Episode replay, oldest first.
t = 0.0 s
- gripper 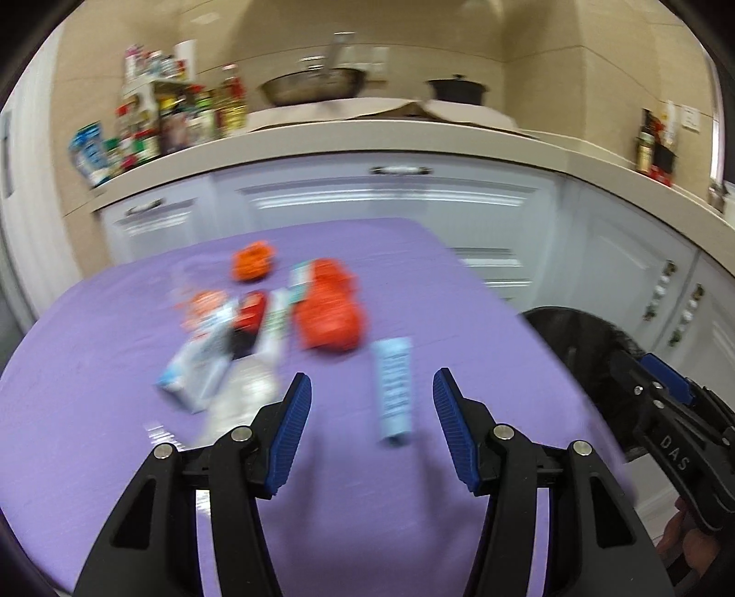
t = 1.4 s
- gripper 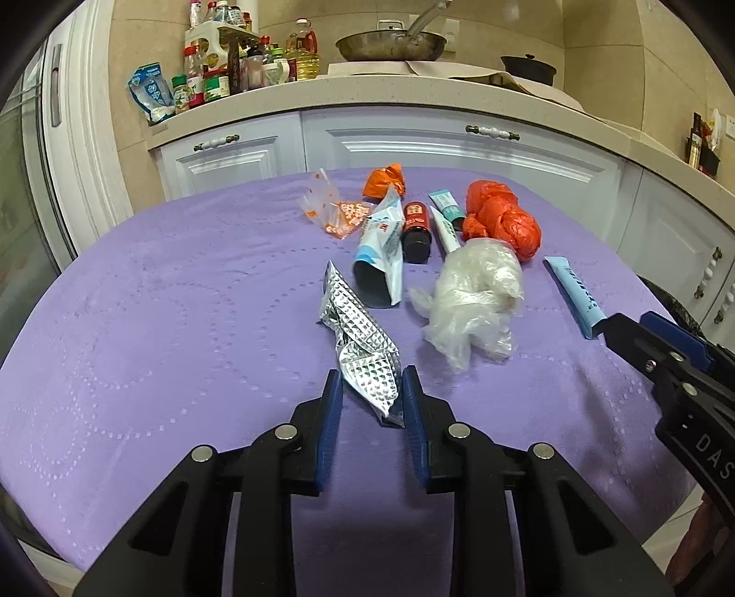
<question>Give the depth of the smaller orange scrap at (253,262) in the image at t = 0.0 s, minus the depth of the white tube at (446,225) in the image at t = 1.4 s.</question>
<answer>7.1 centimetres</answer>
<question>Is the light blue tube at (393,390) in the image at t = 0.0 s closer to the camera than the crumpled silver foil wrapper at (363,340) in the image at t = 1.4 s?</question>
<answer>No</answer>
